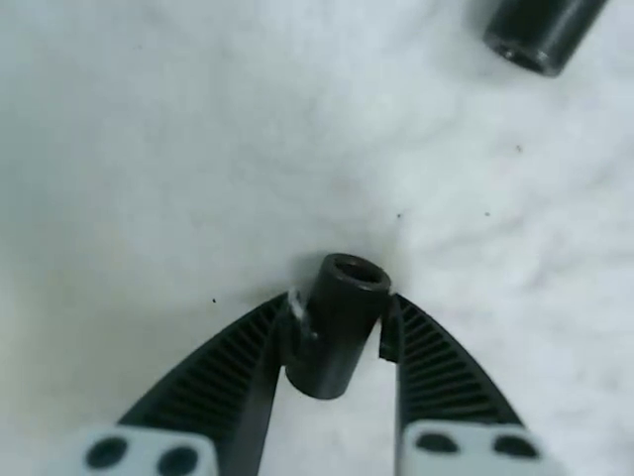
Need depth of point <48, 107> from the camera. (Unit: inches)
approx. 5 inches

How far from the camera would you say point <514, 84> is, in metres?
approx. 0.10 metres

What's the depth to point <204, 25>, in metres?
approx. 0.10 metres

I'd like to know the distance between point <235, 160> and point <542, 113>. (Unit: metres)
approx. 0.07 metres

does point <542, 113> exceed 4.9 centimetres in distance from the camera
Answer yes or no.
yes

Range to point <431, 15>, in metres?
approx. 0.10 metres

